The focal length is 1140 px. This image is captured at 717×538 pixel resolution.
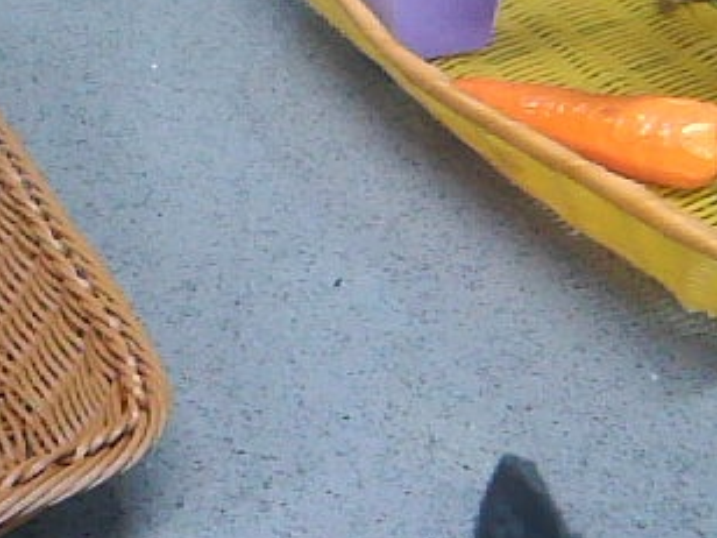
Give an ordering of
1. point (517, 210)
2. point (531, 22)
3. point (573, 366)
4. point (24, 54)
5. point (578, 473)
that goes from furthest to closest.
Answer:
point (531, 22), point (24, 54), point (517, 210), point (573, 366), point (578, 473)

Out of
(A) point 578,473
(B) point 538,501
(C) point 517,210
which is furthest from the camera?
(C) point 517,210

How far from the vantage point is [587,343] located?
0.487 metres

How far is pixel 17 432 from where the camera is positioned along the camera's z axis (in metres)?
0.397

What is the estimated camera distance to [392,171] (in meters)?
0.564

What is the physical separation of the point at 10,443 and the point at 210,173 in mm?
193

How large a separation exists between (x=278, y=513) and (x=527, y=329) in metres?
0.146

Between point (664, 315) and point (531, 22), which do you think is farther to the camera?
point (531, 22)

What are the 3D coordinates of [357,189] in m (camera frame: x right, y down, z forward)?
(-0.001, -0.038, 0.550)

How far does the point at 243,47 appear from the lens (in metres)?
0.635

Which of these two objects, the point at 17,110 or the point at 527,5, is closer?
the point at 17,110

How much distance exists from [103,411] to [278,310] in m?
0.129

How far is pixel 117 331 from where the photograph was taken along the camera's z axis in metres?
0.366

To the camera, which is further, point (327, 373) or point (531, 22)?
point (531, 22)

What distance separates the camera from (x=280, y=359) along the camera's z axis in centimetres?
45.9

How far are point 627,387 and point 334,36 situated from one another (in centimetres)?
28.3

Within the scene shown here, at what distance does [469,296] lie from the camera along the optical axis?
1.643 feet

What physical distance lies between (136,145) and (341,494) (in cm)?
22.7

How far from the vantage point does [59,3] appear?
650mm

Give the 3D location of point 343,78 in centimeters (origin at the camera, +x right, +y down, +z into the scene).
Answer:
(-0.9, -10.2, 62.2)

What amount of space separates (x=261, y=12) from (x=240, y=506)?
351 millimetres

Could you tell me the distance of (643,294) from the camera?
515 mm

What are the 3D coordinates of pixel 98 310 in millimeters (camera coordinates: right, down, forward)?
(-86, 14, 372)
